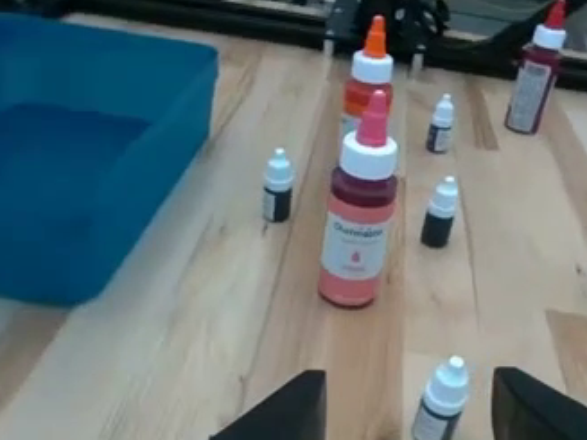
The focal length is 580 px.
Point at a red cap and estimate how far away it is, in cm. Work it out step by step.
Position in the image: (376, 119)
Opposite edges: (371, 94), (371, 146)
Apparent span = 146 - 94 = 52 px
Physical span ~ 2.4 cm
Depth = focal length * physical span / apparent span = 580 * 2.4 / 52 = 26.8 cm
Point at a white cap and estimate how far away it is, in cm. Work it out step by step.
Position in the image: (447, 390)
Opposite edges: (436, 413), (462, 360)
Apparent span = sqrt((462 - 436)**2 + (413 - 360)**2) = 59 px
Physical span ~ 2.6 cm
Depth = focal length * physical span / apparent span = 580 * 2.6 / 59 = 25.6 cm
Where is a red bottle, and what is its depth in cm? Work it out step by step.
Position in the image: (363, 184)
Opposite edges: (347, 305), (376, 91)
Apparent span = sqrt((376 - 347)**2 + (305 - 91)**2) = 216 px
Physical span ~ 11.8 cm
Depth = focal length * physical span / apparent span = 580 * 11.8 / 216 = 31.7 cm
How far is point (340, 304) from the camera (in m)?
0.34
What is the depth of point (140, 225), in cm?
35.6
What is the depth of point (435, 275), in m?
0.38
